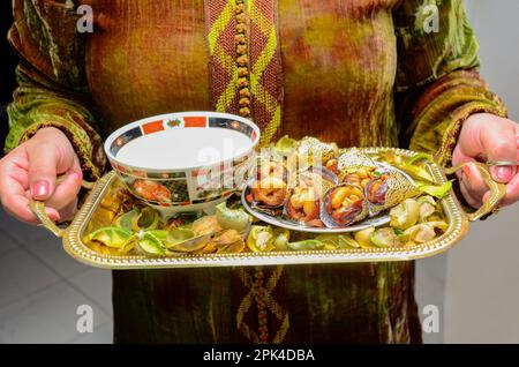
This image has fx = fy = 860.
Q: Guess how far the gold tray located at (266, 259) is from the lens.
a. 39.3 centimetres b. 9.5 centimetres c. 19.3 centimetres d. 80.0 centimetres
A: d. 80.0 centimetres
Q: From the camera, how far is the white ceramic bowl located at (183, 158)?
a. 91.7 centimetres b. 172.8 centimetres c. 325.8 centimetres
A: a. 91.7 centimetres
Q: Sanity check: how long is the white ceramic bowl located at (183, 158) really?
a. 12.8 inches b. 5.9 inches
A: b. 5.9 inches
